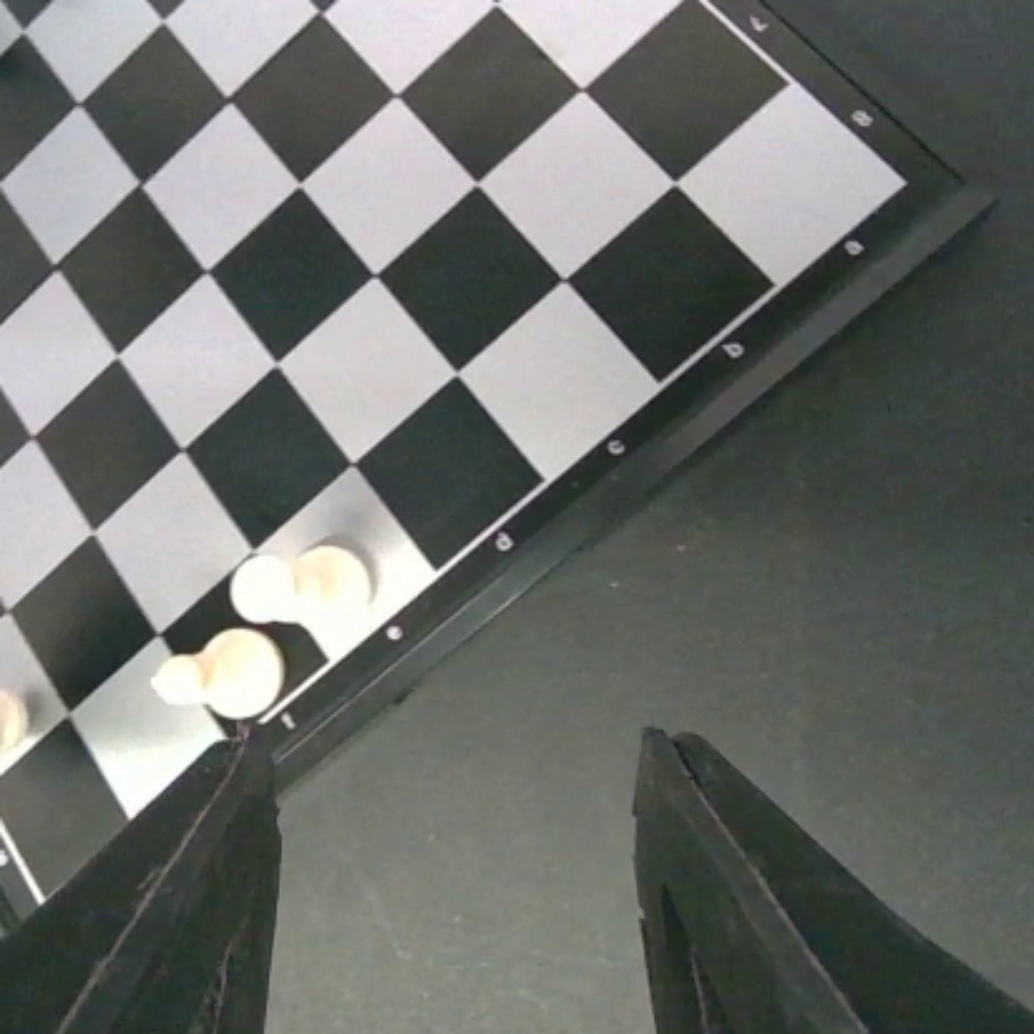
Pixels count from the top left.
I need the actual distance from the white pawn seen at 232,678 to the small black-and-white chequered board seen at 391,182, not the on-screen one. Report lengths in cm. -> They're about 12.0 centimeters apart.
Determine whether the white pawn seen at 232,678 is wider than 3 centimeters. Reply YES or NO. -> NO
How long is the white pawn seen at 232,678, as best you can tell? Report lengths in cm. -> close to 2.7 centimeters
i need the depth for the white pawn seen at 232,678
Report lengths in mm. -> The white pawn seen at 232,678 sits about 218 millimeters away.
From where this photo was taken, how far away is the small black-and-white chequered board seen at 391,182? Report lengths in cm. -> Around 23.3 centimeters.
